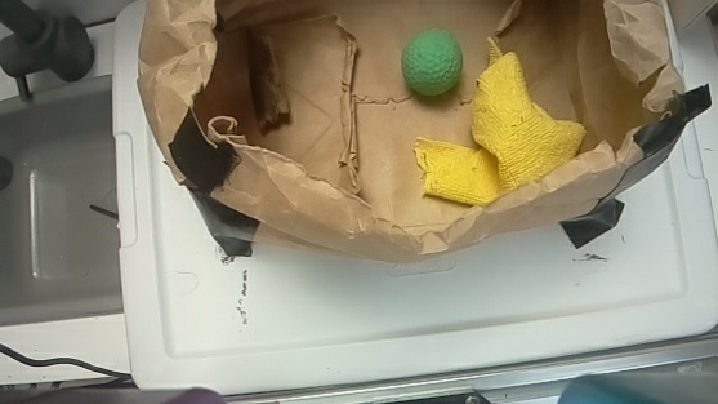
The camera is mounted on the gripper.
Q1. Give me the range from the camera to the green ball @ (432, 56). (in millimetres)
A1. 265 millimetres.

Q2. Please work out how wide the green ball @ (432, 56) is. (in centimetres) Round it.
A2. 4 centimetres.

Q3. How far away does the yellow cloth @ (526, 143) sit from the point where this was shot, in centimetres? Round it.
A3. 24 centimetres.

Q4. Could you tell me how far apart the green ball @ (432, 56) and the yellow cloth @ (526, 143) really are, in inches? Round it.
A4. 3 inches.

